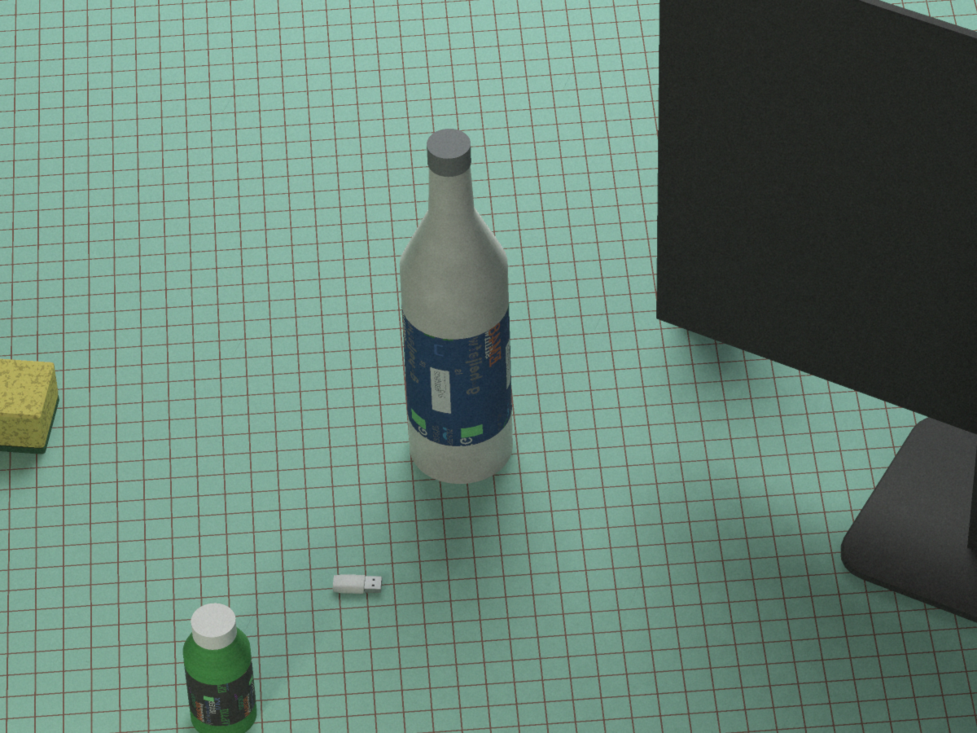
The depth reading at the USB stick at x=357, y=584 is 2.83 m.
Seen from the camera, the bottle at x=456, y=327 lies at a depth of 2.79 m.
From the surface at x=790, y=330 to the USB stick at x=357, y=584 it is 0.35 m.
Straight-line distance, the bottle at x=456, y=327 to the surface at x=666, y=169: 0.18 m.
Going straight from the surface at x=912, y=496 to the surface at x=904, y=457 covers 0.04 m.
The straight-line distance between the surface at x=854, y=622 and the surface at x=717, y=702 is 0.12 m.
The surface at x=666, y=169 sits 2.77 m from the camera.
